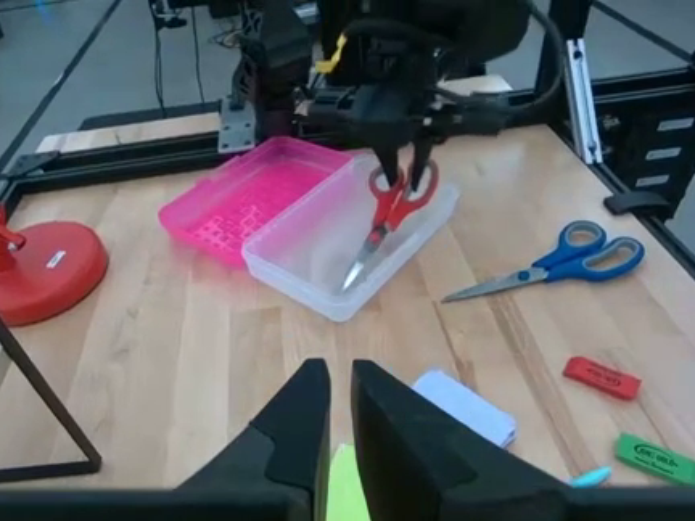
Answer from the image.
**Question:** 50 centimetres forward along the gripper axis — would that still leave it short of the red block?
1. No 2. Yes
**Answer:** 1

**Question:** What's the vertical misalignment between the gripper heading and the red block, seen in the wrist cam?
1. 14 centimetres down 2. 14 centimetres up
**Answer:** 1

